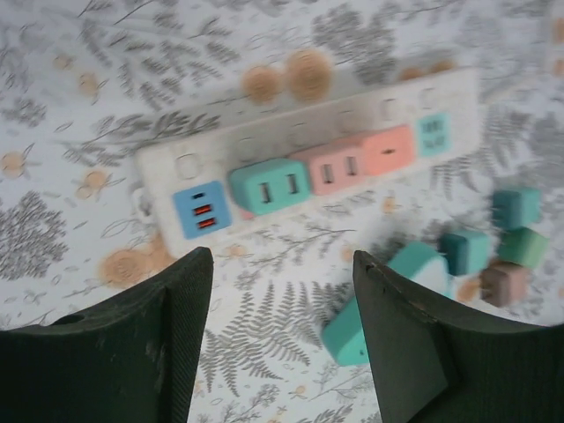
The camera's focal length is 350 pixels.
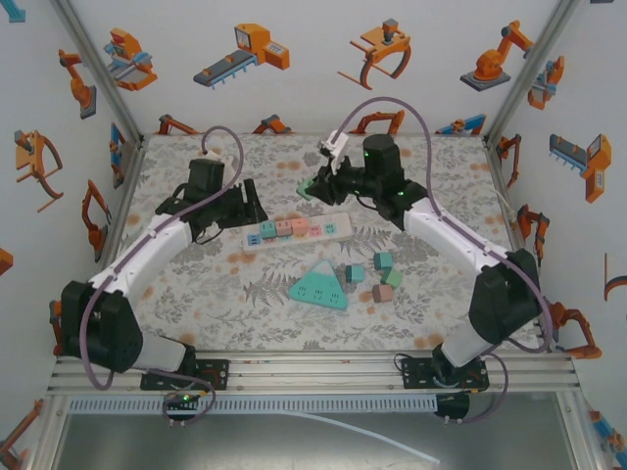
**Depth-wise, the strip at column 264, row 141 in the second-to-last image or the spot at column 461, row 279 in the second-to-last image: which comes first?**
the strip at column 264, row 141 in the second-to-last image

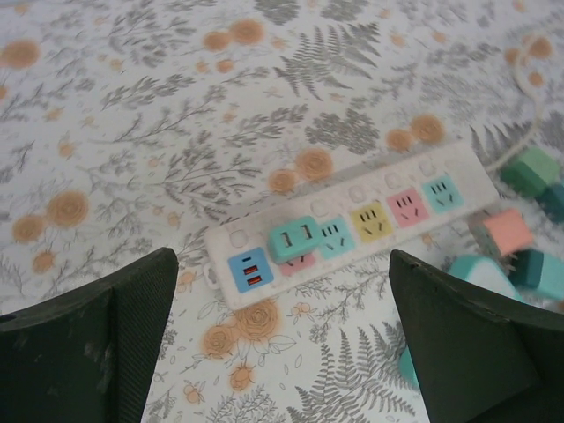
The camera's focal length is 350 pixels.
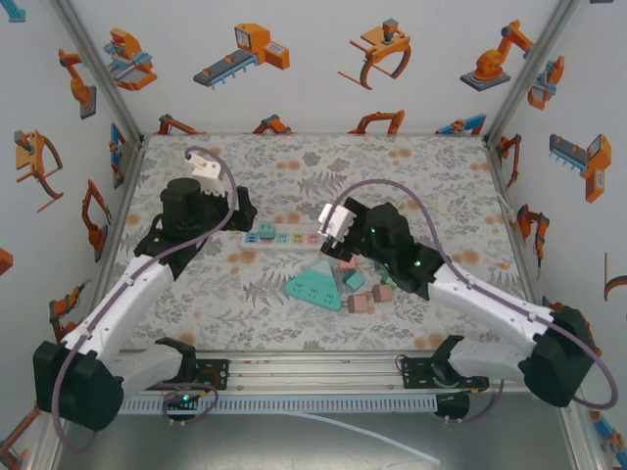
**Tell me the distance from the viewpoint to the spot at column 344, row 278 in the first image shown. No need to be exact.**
33 centimeters

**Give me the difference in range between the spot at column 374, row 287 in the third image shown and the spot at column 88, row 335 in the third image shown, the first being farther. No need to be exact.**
27 centimeters

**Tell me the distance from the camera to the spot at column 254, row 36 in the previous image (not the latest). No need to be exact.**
43 centimeters

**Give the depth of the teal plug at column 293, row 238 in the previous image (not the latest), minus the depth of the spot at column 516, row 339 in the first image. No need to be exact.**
24 centimeters

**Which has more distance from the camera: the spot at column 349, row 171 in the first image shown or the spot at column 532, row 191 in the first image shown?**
the spot at column 532, row 191 in the first image shown

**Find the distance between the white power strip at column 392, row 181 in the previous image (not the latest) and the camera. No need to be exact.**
35 centimeters

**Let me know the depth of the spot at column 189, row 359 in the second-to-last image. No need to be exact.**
32 centimeters

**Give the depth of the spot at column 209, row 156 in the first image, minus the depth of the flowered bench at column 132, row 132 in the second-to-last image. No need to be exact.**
-15 centimeters

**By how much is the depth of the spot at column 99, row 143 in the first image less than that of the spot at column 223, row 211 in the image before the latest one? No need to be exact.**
13 centimeters

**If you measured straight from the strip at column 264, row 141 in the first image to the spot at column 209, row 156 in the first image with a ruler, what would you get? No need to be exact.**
4 centimeters

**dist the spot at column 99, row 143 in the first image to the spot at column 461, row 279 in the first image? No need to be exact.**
39 centimeters

